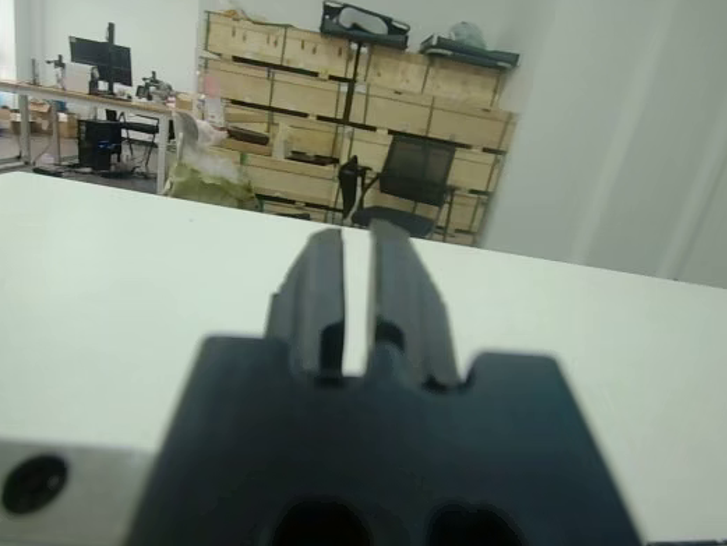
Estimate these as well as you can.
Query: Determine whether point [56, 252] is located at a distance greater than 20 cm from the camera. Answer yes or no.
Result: yes
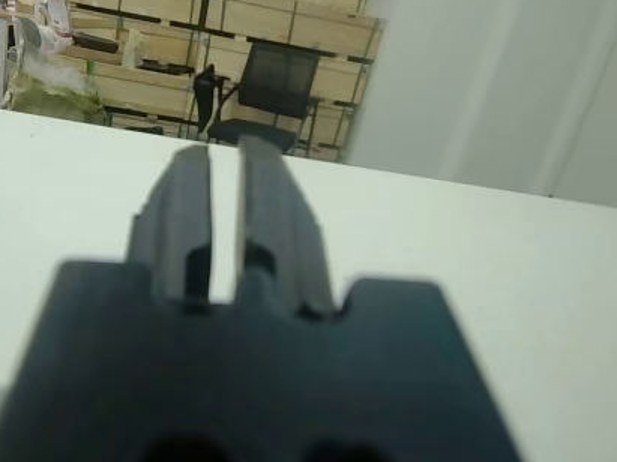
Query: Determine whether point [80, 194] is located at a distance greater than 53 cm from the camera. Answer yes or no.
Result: no
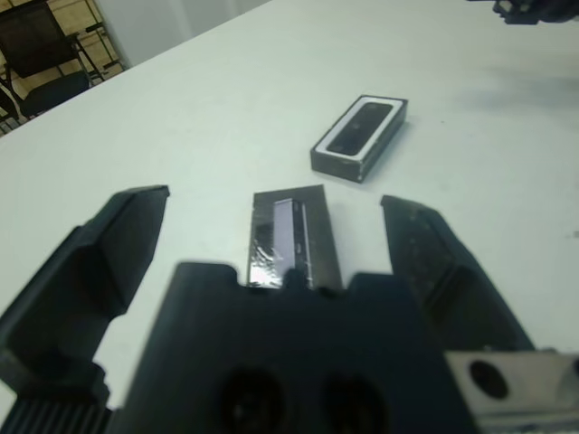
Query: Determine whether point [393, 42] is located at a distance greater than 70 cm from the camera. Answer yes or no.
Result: no
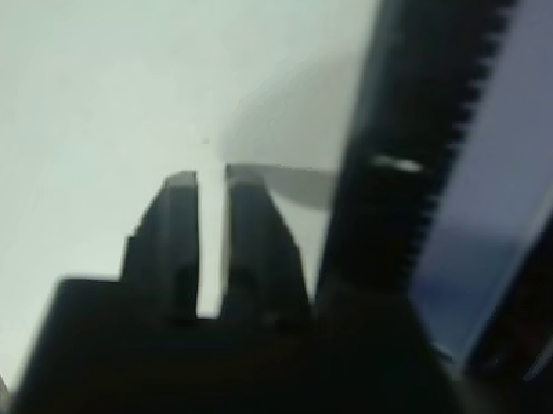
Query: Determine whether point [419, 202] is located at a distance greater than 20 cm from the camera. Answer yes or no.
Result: no
